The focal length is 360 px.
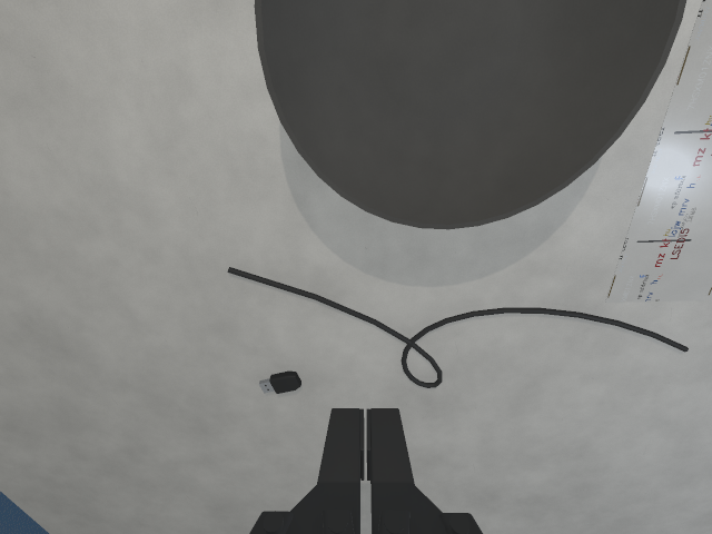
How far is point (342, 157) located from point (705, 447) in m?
0.445

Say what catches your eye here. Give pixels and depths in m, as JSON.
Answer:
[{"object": "USB stick", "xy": [282, 383], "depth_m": 0.319}, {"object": "bowl", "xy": [458, 96], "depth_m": 0.212}]

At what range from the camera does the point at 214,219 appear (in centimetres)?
25.8

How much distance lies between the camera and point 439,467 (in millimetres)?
380

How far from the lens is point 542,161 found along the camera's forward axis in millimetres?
202

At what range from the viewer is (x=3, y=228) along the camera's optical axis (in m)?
0.268

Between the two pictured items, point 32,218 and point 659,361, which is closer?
point 32,218

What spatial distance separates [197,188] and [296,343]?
0.478 feet

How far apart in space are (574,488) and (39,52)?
585 millimetres

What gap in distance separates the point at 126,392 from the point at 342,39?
0.356m

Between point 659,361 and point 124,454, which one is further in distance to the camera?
point 124,454

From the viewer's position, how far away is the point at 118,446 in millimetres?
385

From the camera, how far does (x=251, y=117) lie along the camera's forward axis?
0.225m

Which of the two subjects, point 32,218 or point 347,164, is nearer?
point 347,164

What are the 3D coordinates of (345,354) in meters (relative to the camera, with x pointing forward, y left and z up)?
(0.312, 0.009, -0.076)

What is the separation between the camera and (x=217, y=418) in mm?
358

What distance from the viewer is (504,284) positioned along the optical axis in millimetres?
274

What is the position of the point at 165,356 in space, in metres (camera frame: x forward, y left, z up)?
(0.322, 0.170, -0.080)
